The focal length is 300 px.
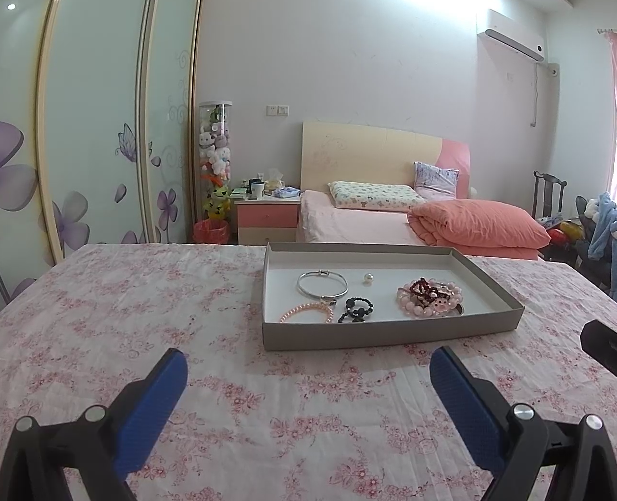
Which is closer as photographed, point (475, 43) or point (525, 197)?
point (475, 43)

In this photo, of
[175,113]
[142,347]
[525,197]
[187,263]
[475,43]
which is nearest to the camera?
[142,347]

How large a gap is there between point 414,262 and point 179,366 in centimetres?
44.9

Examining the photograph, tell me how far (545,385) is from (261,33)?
257.7 cm

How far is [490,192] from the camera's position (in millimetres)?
2475

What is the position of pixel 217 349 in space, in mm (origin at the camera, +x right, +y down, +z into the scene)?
(-91, 98, 272)

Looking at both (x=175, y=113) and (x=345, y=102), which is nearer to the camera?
(x=175, y=113)

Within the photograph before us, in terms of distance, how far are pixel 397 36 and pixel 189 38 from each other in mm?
1665

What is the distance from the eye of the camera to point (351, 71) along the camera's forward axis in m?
2.04

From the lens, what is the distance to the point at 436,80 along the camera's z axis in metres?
2.08

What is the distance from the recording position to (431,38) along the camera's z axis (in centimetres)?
192.8

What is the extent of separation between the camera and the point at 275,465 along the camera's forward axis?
6.42 inches

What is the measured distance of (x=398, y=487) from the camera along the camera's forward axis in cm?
14.5

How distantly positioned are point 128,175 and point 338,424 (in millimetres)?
1513

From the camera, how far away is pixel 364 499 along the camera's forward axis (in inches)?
5.43

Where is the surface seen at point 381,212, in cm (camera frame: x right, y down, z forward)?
(48.6, -25.8, 192.4)

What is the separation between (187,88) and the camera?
1.90 metres

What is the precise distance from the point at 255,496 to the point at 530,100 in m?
3.54

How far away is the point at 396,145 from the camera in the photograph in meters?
2.22

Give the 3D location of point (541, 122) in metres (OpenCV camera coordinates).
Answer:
(2.492, -1.431, 2.215)

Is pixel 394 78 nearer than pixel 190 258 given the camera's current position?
No

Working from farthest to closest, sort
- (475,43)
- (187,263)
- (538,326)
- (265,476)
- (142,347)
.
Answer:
1. (475,43)
2. (187,263)
3. (538,326)
4. (142,347)
5. (265,476)

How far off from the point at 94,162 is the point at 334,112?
1.78m
